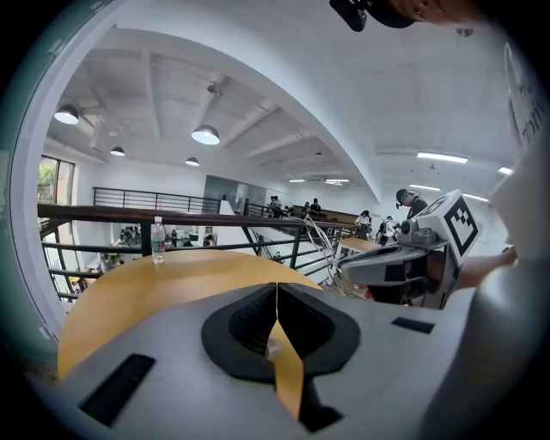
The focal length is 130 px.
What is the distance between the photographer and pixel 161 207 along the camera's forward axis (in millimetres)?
3438

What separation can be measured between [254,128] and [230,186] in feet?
7.772

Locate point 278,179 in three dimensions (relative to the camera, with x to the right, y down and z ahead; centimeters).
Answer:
(16.5, -182.7, 582.0)

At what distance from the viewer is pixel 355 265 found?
128 mm

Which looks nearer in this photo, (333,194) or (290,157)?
(290,157)

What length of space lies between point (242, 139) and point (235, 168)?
1230mm

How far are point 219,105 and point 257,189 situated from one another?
3.475m

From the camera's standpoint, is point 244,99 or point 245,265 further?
point 244,99

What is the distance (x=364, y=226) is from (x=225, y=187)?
15.344ft

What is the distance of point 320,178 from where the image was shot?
5051 mm

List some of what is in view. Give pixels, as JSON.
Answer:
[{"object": "glasses", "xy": [321, 247]}]

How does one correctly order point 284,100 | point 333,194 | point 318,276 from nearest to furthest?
point 284,100 < point 318,276 < point 333,194

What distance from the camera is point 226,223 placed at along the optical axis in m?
0.850

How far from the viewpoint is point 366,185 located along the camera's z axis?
2.836 m

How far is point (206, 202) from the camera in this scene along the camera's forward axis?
4.408 meters

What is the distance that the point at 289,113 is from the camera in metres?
1.083

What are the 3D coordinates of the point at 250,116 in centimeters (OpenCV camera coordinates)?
(-62.3, -258.8, 275.5)

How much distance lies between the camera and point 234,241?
3856mm
